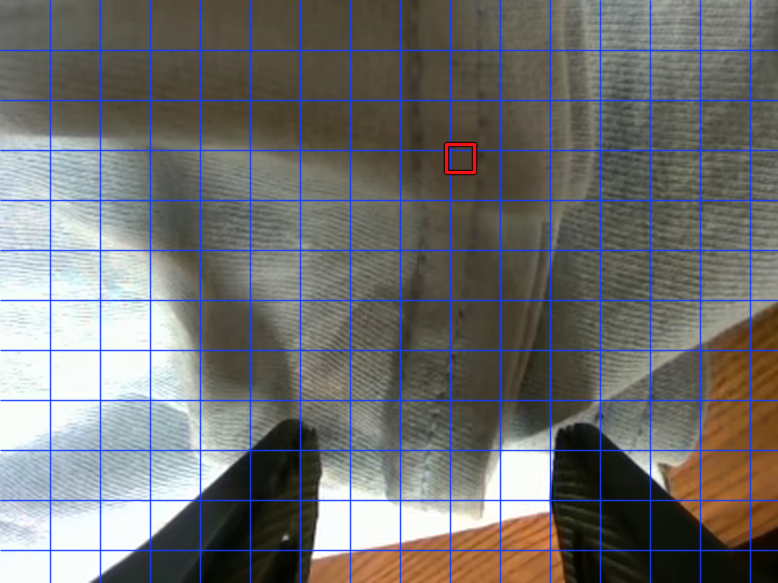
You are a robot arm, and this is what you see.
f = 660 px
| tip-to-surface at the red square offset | 0.1 in to the right, 1.8 in up and 0.1 in back. |
